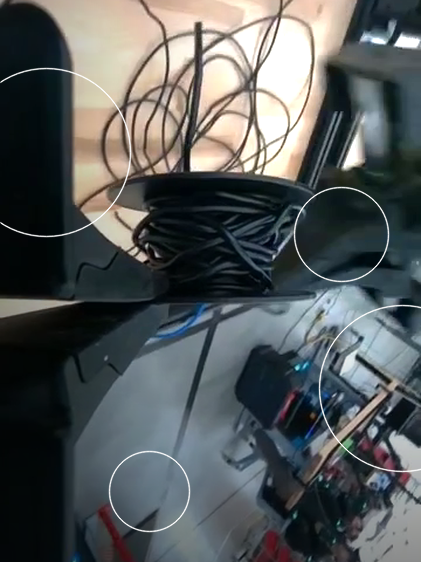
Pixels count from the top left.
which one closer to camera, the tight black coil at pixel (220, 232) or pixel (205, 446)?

That would be the tight black coil at pixel (220, 232).

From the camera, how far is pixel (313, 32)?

Roughly 0.37 meters from the viewpoint.

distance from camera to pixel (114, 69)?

Roughly 0.27 meters from the viewpoint.

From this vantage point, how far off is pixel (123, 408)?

Depth: 2.06 meters.

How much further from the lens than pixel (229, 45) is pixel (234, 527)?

5.11 meters more distance.

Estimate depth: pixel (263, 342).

I'd say 2.85 meters.

